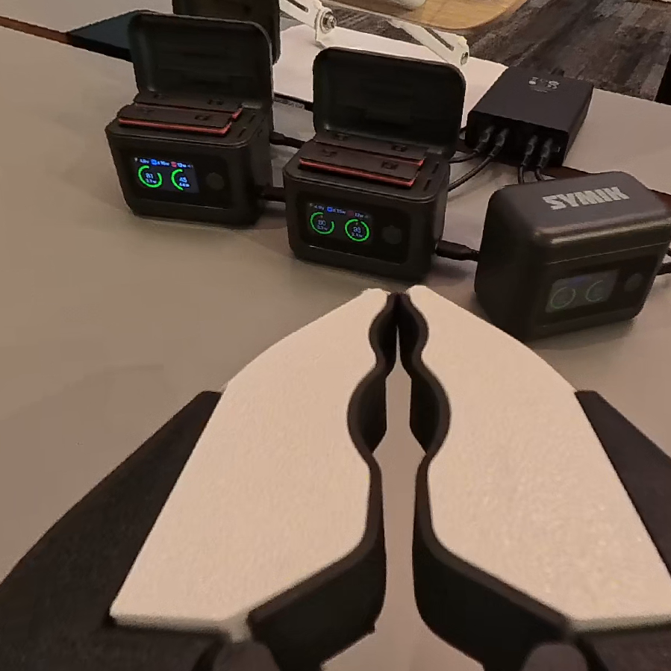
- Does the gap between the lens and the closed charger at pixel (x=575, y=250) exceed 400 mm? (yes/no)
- no
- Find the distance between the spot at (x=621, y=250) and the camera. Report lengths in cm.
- 24.0 cm
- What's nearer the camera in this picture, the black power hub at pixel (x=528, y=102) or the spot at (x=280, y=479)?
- the spot at (x=280, y=479)
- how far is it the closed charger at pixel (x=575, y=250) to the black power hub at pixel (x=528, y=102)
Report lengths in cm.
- 21.8 cm
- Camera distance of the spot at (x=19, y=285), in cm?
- 30.9 cm
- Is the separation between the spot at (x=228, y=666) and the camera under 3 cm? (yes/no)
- no
